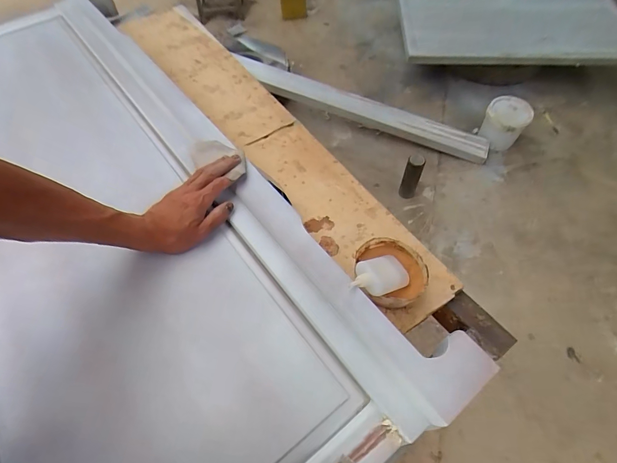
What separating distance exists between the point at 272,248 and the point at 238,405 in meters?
0.20

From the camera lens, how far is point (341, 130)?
175.1 cm

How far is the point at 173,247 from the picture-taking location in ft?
1.53

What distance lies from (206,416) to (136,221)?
246 mm

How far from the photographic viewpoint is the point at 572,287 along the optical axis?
4.121 feet

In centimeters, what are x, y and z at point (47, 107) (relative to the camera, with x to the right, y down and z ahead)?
(-52.9, -25.2, 71.0)

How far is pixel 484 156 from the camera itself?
150.1 centimetres

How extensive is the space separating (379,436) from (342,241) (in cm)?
26.9

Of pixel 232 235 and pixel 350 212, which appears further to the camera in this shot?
pixel 350 212

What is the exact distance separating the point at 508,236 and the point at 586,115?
0.78m

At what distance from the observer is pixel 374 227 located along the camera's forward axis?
55.4cm

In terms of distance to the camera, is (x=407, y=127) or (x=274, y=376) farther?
(x=407, y=127)

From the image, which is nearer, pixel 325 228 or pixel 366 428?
pixel 366 428

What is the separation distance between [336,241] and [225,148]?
0.24m

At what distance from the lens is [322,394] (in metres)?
0.39

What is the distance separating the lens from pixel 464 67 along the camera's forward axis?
1.52 meters

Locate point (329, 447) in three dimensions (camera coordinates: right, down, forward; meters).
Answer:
(0.021, 0.223, 0.362)

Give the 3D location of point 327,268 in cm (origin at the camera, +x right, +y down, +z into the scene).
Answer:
(2.4, 4.7, 45.0)

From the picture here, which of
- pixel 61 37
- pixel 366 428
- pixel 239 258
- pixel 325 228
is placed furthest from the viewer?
pixel 61 37

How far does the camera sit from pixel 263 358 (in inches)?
16.56

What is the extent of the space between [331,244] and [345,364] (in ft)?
0.64

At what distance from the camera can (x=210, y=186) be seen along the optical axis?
0.50m

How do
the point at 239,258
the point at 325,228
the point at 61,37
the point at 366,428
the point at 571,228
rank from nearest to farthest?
the point at 366,428 → the point at 239,258 → the point at 325,228 → the point at 61,37 → the point at 571,228
